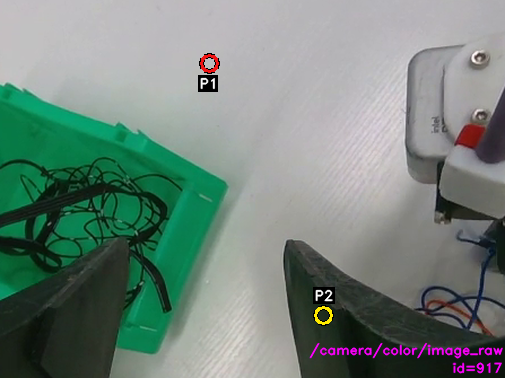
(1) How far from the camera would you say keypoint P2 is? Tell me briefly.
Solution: Along the camera's viewing axis, keypoint P2 is 9.1cm out.
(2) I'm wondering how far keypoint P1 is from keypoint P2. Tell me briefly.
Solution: From keypoint P2 to keypoint P1 it is 28.0cm.
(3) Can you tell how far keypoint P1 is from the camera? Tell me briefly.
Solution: From the viewpoint of this photo, keypoint P1 is 33.8cm away.
